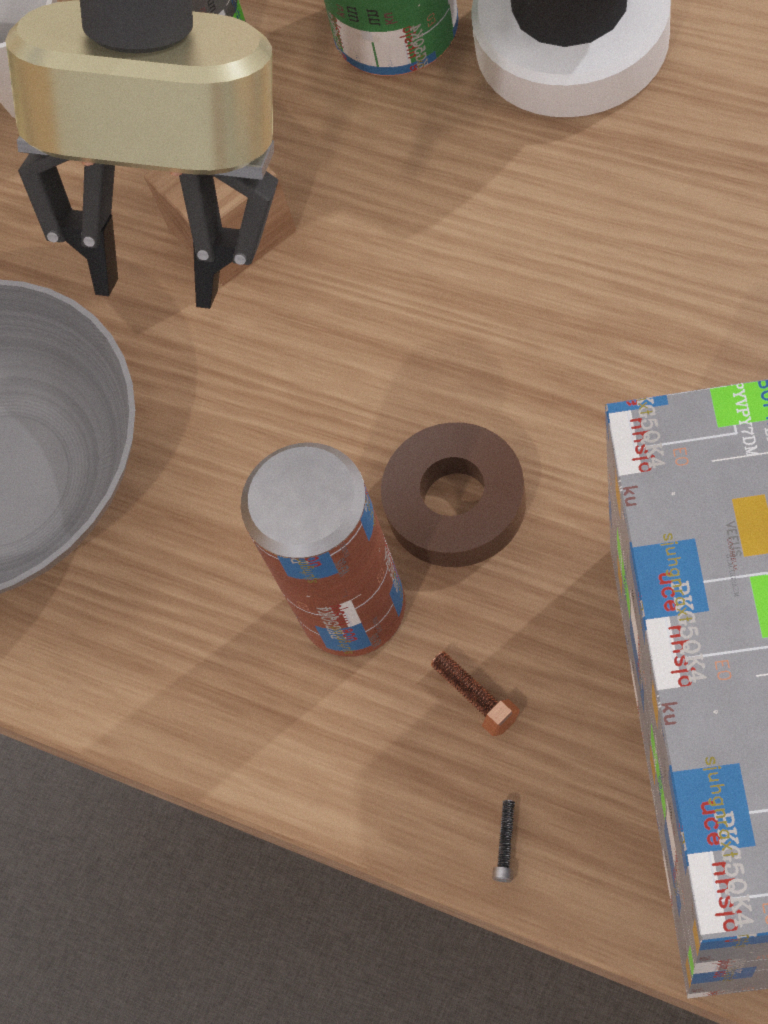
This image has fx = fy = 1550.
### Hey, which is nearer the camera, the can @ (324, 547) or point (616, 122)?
The can @ (324, 547)

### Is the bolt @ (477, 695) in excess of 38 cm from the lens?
Yep

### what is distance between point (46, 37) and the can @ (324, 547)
22.3 cm

